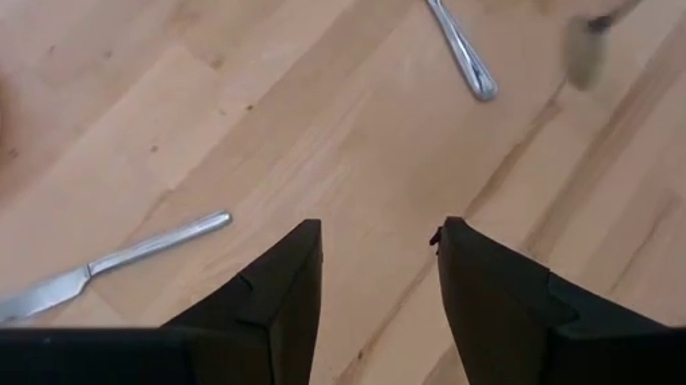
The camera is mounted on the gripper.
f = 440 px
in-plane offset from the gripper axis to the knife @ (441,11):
Right: 8.3 centimetres / up: 5.3 centimetres
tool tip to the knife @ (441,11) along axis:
31.4 centimetres
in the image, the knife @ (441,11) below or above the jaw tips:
Above
